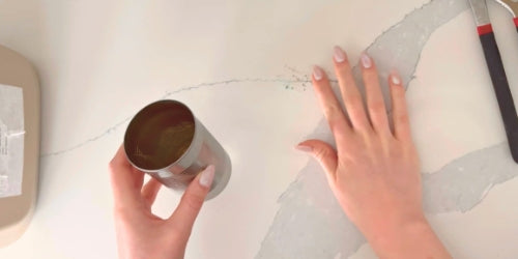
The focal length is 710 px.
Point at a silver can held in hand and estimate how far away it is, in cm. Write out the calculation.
Pixel: (175, 146)
Edges: (132, 120), (228, 179)
Size in pixels = √((228 − 132)² + (179 − 120)²) = 113 px
Real size ≈ 10.5 cm
Depth = focal length × real size / size in pixels = 710 × 10.5 / 113 = 66.0 cm
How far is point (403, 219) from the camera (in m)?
0.690
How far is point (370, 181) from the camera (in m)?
0.704
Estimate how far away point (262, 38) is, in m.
0.755
